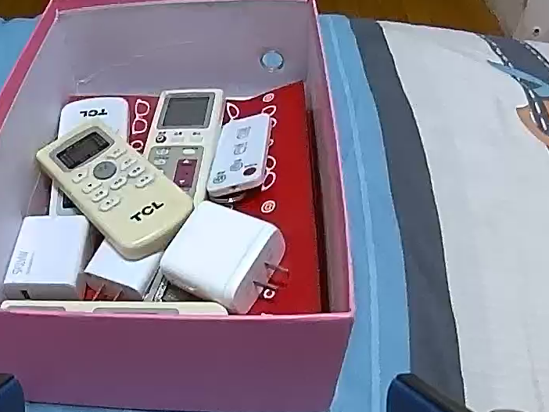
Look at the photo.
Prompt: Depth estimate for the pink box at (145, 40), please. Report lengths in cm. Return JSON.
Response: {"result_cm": 45.9}

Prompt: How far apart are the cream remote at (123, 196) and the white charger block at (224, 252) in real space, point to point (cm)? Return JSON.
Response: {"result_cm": 8.4}

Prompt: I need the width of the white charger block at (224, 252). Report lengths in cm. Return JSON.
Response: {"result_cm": 6.0}

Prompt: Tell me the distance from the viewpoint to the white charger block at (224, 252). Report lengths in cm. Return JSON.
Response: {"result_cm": 33.5}

